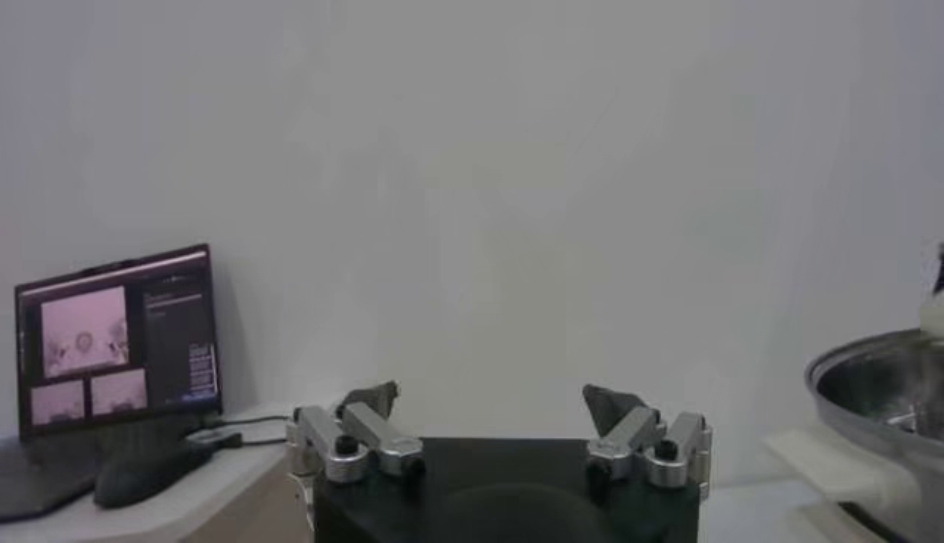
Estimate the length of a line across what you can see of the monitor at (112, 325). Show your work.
Actual span ≈ 22.9 cm
Endpoints: (104, 266), (125, 421)
Span in pixels = √((125 - 104)² + (421 - 266)²) = 156 px
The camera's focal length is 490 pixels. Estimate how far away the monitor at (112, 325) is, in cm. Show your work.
Depth = focal length × actual span / span in pixels = 490 × 22.9 / 156 = 71.9 cm
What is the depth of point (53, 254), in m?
0.756
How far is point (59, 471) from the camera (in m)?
0.550
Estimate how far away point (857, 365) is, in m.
0.408
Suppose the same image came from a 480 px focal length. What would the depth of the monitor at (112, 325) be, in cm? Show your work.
Depth = focal length × actual span / span in pixels = 480 × 22.9 / 156 = 70.5 cm
